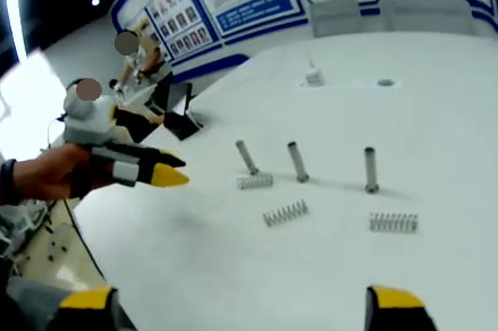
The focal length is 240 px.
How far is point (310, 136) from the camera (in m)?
0.377
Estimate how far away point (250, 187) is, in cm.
34.3
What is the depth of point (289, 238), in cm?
25.0
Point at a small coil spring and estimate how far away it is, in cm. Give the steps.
Location: (293, 210)
Edge pixels: (264, 221), (307, 205)
Size in pixels = sqrt((307 - 264)^2 + (221 - 205)^2) = 46 px
Actual size ≈ 5.4 cm
Depth = focal length * actual size / size in pixels = 240 * 5.4 / 46 = 28.2 cm
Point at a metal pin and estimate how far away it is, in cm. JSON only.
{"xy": [301, 170], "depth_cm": 29.7}
